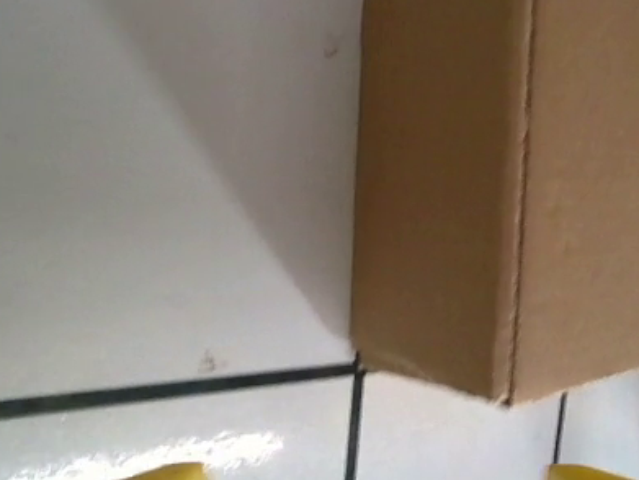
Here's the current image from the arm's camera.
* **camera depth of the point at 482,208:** 138 millimetres
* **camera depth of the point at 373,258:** 165 millimetres
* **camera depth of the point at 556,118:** 138 millimetres
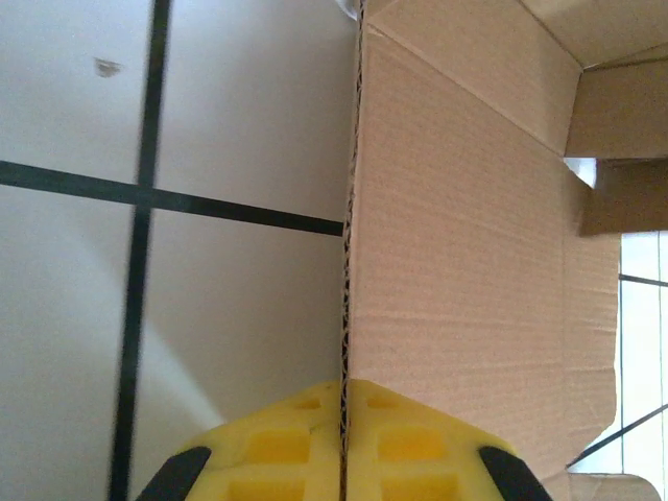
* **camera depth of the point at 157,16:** 86 millimetres
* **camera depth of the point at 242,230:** 97 millimetres
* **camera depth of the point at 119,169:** 81 millimetres
